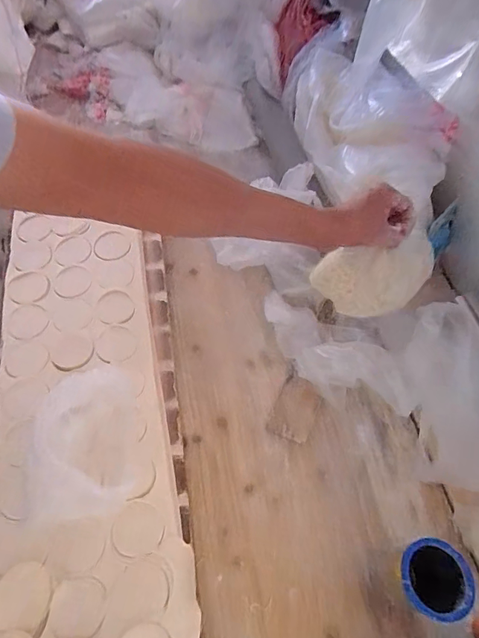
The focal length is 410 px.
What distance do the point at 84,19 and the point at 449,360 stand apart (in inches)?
55.64

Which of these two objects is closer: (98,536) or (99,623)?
(99,623)

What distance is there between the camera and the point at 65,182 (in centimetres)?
34.5

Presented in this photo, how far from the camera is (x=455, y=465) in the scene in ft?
1.933

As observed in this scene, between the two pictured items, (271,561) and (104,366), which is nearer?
(271,561)

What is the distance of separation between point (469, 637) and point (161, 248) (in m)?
0.769

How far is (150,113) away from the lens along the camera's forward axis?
107.3 centimetres

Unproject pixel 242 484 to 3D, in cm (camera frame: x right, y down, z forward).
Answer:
(0.5, 24.0, 59.1)

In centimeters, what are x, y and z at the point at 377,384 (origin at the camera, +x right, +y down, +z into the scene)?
(20.8, 9.9, 61.4)

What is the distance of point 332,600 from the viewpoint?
0.523 meters

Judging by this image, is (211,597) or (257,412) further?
(257,412)

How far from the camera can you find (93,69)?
3.614 feet

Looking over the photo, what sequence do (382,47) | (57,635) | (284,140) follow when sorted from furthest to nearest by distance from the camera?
1. (284,140)
2. (382,47)
3. (57,635)

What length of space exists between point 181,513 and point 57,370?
0.950ft

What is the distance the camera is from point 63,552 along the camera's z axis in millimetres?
507

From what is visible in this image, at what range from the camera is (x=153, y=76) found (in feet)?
3.710

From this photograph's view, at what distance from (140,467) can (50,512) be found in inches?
4.79

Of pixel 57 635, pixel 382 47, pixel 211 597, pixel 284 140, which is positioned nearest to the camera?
pixel 57 635

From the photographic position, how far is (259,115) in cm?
100.9

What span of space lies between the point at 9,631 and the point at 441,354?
66.6cm

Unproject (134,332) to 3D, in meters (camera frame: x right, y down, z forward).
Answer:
(-0.173, 0.022, 0.675)

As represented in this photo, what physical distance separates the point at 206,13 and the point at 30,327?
90.2cm

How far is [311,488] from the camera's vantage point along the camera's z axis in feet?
1.938
